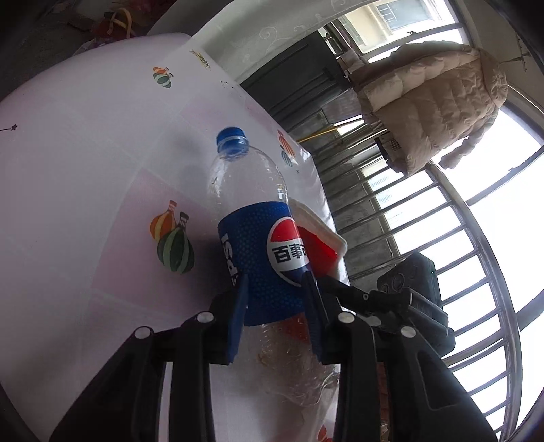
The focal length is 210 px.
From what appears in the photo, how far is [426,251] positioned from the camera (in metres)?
0.812

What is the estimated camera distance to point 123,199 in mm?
111

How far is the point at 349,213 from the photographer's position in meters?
1.263

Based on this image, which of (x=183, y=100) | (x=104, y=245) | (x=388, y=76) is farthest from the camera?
(x=388, y=76)

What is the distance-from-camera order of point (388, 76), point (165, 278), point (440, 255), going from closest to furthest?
point (165, 278) → point (388, 76) → point (440, 255)

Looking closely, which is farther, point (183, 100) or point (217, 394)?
point (183, 100)

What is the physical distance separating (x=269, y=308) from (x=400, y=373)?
86mm

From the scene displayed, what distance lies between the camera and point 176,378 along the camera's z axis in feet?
0.156

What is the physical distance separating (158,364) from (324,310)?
2.88 inches

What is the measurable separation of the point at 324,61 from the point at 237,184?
0.891 metres

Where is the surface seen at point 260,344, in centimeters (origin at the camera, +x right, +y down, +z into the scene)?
(-0.9, 9.7, 15.8)

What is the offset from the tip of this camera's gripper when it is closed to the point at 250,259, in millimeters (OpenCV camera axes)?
(-13, -17, -5)

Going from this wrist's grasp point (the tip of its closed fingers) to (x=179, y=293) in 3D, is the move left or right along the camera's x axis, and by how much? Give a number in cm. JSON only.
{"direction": "left", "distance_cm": 6.0}

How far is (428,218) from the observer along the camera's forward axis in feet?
2.857

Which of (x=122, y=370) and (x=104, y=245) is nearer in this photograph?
(x=122, y=370)

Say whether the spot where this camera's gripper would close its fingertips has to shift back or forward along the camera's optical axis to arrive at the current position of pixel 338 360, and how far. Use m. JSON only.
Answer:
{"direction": "back", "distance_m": 0.064}

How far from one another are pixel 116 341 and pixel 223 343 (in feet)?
0.209

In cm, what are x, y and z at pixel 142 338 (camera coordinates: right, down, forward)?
(-5.0, 4.2, 6.1)

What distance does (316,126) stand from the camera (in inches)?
58.20

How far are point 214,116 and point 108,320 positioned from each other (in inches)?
10.83

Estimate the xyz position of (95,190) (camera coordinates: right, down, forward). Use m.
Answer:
(-0.110, -0.024, 0.094)

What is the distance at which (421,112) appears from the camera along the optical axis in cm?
59.7

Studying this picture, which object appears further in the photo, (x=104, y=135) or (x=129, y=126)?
(x=129, y=126)

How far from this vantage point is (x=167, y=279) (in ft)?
0.391

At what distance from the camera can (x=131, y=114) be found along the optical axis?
0.134m

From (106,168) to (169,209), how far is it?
0.192 ft

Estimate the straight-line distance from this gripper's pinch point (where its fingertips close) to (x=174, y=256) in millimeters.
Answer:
68
